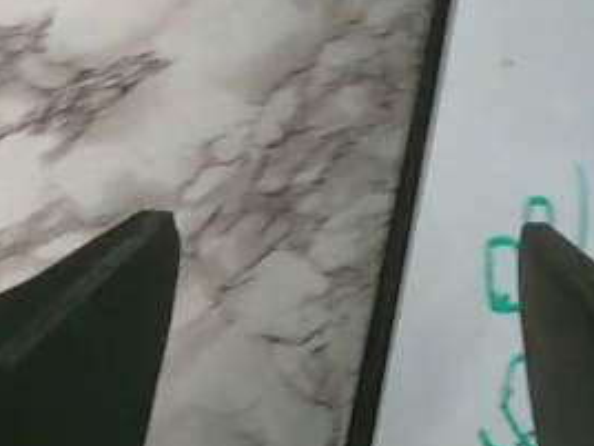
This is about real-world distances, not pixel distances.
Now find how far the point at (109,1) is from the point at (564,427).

13.5 in

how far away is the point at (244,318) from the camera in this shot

15.1 in

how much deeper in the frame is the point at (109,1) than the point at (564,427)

11.5 in

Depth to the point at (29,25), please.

15.5 in

